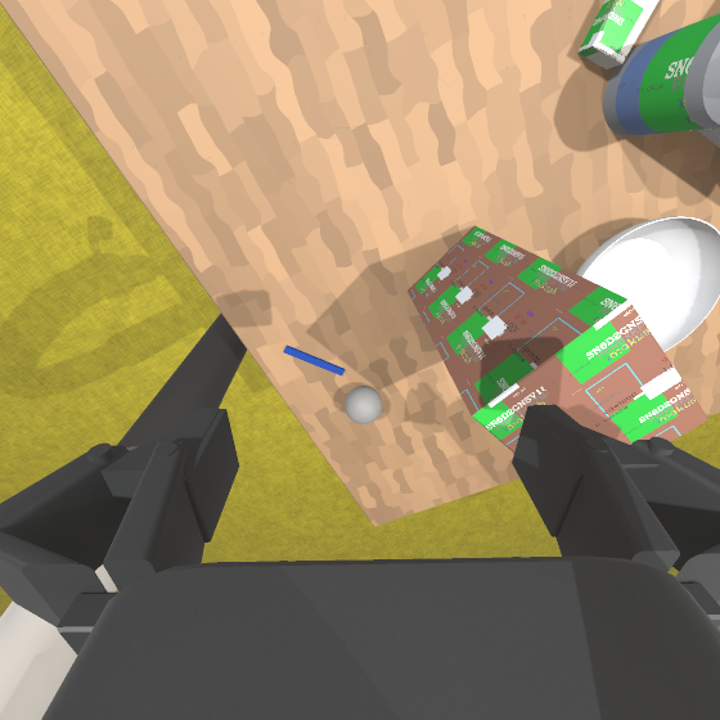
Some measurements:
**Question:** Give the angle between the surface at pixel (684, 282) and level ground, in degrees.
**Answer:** 44

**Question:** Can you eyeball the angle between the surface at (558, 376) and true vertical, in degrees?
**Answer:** 90

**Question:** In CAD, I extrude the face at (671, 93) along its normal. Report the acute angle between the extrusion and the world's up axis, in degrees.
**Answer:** 90

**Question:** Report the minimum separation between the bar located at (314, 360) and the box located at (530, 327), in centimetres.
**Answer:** 10.9

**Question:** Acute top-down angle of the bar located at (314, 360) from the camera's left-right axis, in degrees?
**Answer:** 27

